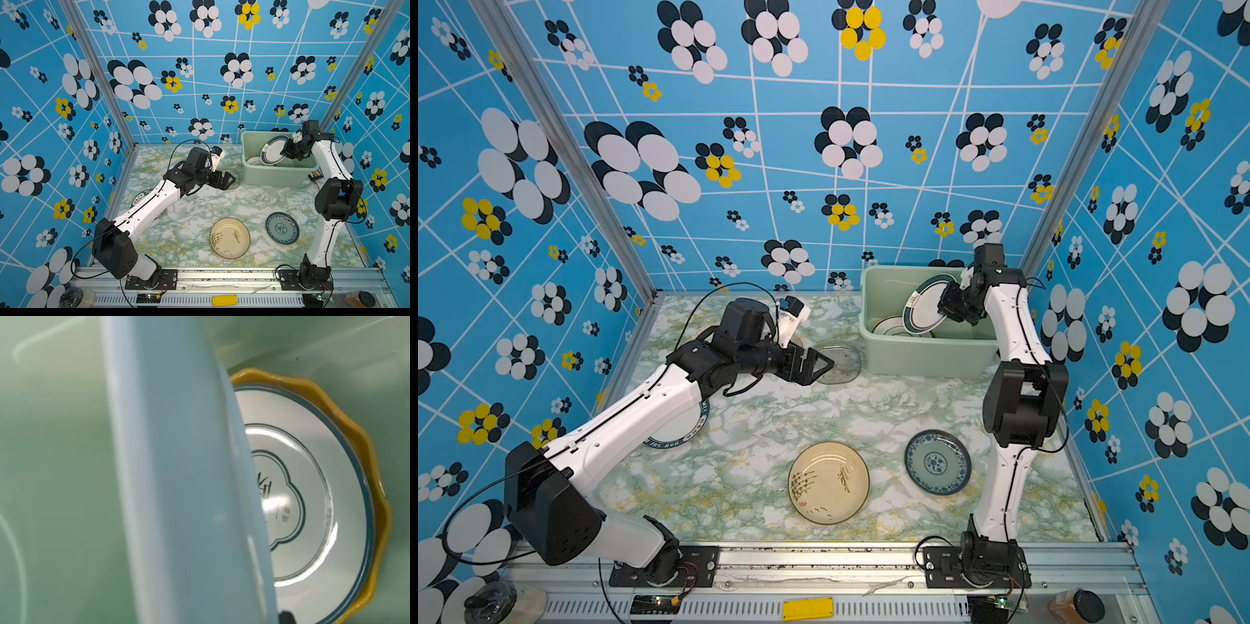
nearer to lens (the yellow scalloped plate located at [378, 482] / the spot at [395, 600])	the yellow scalloped plate located at [378, 482]
Distance (the spot at [294, 386], the spot at [335, 486])	66 millimeters
the yellow scalloped plate located at [378, 482] to the spot at [395, 600] dist	86 millimeters
distance from camera to the spot at [68, 551]	243 millimeters
